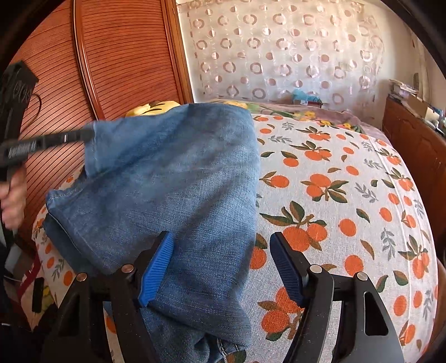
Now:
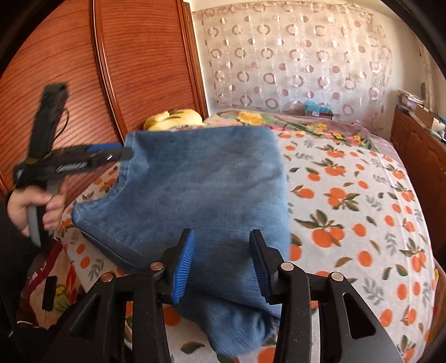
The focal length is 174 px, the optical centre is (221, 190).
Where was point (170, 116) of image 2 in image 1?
[151, 108]
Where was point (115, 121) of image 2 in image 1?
[95, 116]
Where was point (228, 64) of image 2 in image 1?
[214, 55]
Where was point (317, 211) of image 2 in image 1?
[291, 203]
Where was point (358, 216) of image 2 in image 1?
[345, 209]
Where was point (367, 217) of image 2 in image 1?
[357, 210]
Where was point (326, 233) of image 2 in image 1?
[302, 232]
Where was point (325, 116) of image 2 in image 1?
[314, 105]
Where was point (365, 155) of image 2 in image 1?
[354, 138]
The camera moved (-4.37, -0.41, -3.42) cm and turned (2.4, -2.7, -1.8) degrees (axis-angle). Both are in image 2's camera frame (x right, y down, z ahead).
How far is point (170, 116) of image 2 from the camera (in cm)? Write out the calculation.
Same point in image 1: (151, 108)
Lens distortion: too large to triangulate
Estimated depth ≈ 86.3 cm
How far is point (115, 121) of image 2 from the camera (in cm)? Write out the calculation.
Same point in image 1: (95, 116)
Lens distortion: too large to triangulate
Estimated depth ≈ 69.2 cm
